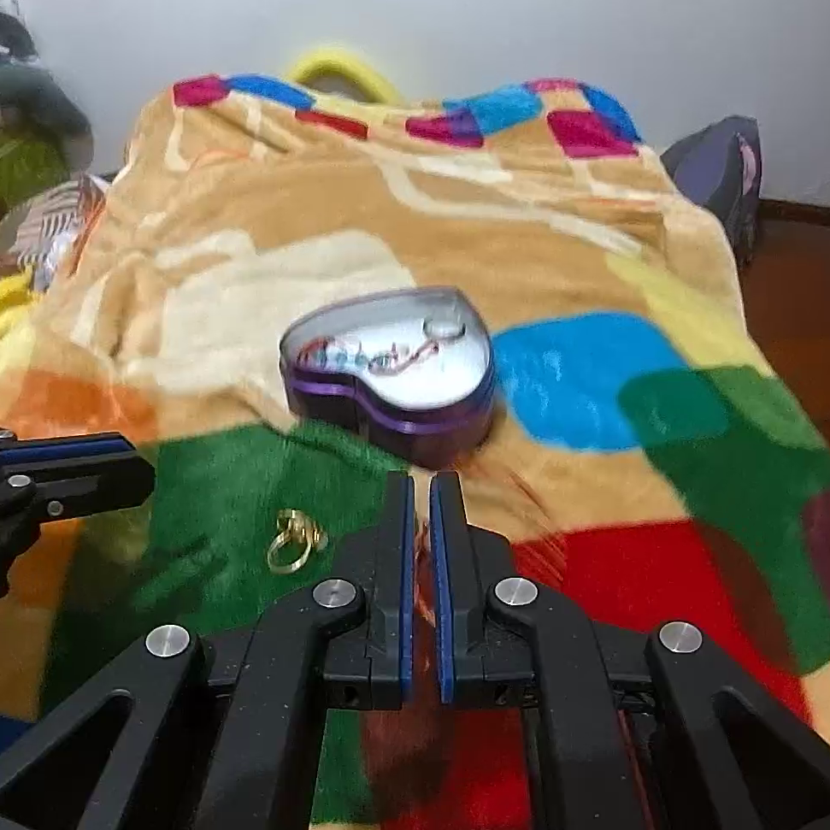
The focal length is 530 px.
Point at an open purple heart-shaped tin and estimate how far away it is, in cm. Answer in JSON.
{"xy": [417, 435], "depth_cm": 20.7}
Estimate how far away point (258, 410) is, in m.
0.249
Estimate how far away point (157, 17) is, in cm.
121.8
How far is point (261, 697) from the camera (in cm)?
5.5
